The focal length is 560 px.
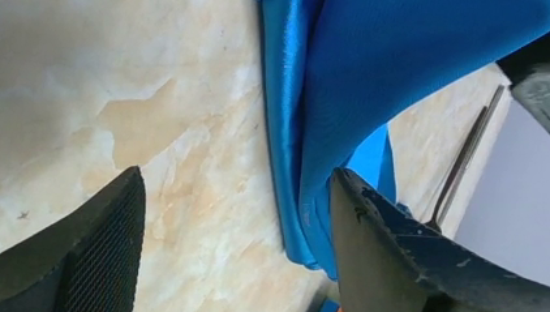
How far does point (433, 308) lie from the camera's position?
0.240 feet

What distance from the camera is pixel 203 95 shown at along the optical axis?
19.7 cm

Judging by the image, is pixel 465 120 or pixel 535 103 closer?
pixel 535 103

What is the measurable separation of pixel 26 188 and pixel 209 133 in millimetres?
77

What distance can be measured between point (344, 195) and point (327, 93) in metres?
0.11

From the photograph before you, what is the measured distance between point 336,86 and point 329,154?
2.9 centimetres

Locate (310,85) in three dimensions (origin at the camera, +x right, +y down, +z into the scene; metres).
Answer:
(0.015, -0.030, 0.234)

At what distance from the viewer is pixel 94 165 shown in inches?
6.51

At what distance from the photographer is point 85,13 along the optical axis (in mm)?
139

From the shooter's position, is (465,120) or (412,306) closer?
(412,306)

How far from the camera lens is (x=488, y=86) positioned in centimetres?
63.9

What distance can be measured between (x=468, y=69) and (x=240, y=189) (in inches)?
4.17

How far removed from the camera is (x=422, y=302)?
0.08 m

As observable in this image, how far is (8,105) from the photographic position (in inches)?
5.18

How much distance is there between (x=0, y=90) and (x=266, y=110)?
12.7 centimetres

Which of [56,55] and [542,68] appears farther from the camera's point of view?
[542,68]

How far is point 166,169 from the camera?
19.7cm

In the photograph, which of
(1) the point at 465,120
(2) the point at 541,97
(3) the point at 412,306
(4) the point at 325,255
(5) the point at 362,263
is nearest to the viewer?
(3) the point at 412,306

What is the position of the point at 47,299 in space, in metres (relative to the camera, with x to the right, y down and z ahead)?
(-0.030, 0.019, 0.074)

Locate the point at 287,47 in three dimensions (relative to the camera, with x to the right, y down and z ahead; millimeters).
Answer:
(4, -40, 208)

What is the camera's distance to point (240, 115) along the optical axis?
223 millimetres

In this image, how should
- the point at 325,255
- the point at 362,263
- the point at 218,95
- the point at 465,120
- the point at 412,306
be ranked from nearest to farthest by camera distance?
the point at 412,306 < the point at 362,263 < the point at 218,95 < the point at 325,255 < the point at 465,120

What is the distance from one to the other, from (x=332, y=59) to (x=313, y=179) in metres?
0.06
